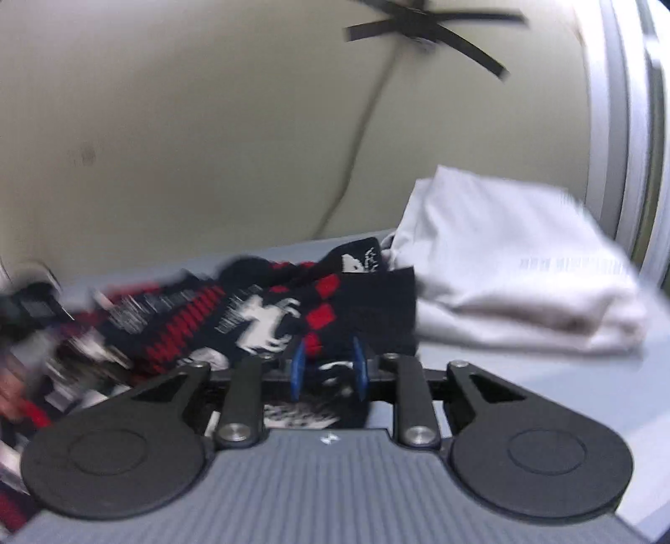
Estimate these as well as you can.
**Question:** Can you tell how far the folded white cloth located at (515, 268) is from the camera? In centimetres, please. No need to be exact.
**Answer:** 21

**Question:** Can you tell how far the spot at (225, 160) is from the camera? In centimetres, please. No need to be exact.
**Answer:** 40

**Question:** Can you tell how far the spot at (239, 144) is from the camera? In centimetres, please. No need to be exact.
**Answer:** 39

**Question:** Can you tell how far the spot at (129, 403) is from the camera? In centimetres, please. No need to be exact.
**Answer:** 6

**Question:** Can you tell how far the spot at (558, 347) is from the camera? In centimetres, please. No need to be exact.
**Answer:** 18

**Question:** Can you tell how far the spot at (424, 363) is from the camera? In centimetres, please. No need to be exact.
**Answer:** 21

